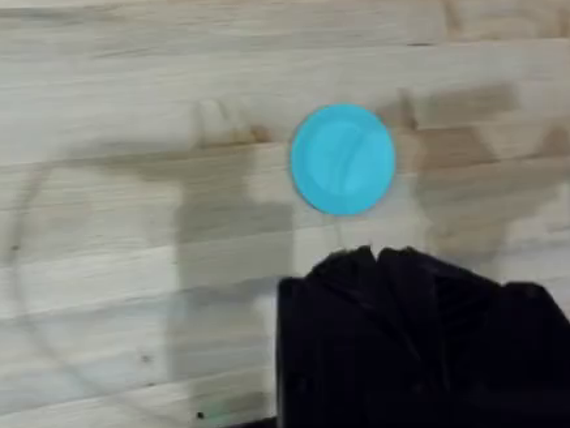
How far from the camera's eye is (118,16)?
442mm

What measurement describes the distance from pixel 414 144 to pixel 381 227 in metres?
0.098

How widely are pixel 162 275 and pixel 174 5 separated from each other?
0.856 feet

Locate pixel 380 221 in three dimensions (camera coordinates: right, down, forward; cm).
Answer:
(10.4, 0.8, 52.3)

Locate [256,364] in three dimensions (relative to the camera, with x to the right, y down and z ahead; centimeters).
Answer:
(-3.0, 15.8, 49.4)

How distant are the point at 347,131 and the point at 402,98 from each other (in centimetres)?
7.5

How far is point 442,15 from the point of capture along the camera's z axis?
0.529m

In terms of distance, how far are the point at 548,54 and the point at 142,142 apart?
471 mm

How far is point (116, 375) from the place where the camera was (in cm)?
45.8

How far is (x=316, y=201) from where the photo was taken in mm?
496

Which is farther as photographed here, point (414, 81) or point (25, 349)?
point (414, 81)

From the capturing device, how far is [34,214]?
16.99 inches

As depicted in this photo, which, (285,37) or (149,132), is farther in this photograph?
(285,37)

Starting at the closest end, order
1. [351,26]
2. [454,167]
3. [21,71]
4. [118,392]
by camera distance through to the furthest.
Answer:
[21,71] → [118,392] → [351,26] → [454,167]

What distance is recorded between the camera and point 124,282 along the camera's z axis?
1.494ft

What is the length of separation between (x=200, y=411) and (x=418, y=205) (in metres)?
0.321

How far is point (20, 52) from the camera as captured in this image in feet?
1.385

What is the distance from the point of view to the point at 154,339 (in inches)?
18.33

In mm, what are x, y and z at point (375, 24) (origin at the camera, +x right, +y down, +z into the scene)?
(95, -200, 509)

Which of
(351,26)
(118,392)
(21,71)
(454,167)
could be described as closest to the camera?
(21,71)

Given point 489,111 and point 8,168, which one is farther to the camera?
point 489,111

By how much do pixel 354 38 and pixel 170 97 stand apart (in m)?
0.201

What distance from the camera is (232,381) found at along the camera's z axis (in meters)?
0.488
